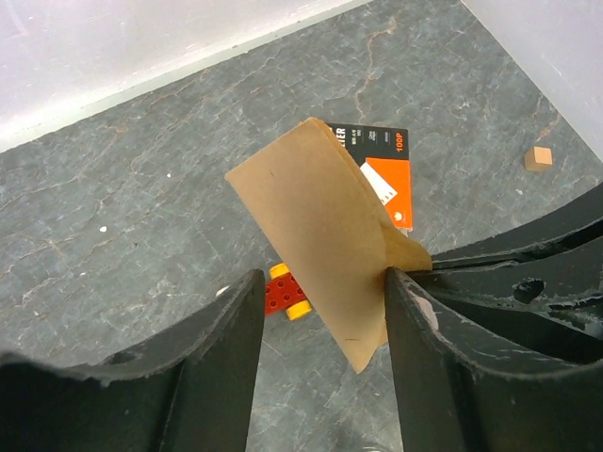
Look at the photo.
Report the depth value at the point at (x=403, y=290). Give it in cm. No need to be exact. 12
Compared with the point at (x=154, y=47), is the point at (x=408, y=297) closer to the camera? Reply YES or NO. YES.
What's nearer the camera in this picture, the point at (x=231, y=346) or the point at (x=435, y=228)? point at (x=231, y=346)
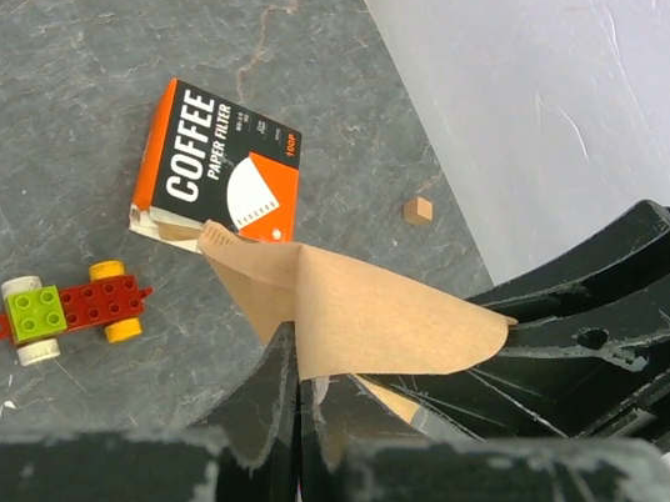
Report the depth value at the point at (x=35, y=415). Give it in cm. No need to be exact. 38
Compared with the point at (x=111, y=305), is the point at (x=621, y=115) closer to the camera? Reply YES or NO. NO.
What's nearer the camera in this picture, the point at (x=381, y=412) or the point at (x=9, y=10)? point at (x=381, y=412)
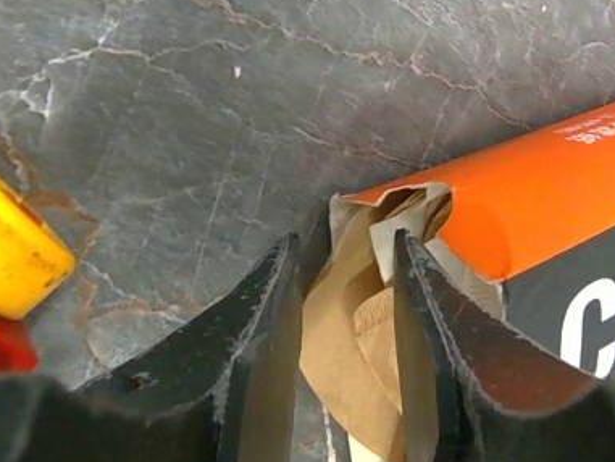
Report the depth value at the point at (x=13, y=267). Give it in cm. No need to be exact. 11
Compared with the point at (x=104, y=168), is the point at (x=307, y=159) closer to the camera? Reply YES or NO. NO.
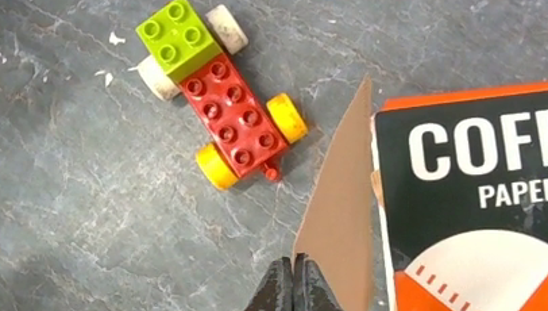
Report the depth value at the point at (x=455, y=200). Give it in cm. No need to be exact. 27
Compared with the point at (x=143, y=49), is the point at (x=270, y=149) closer to the camera? Reply YES or NO. YES.
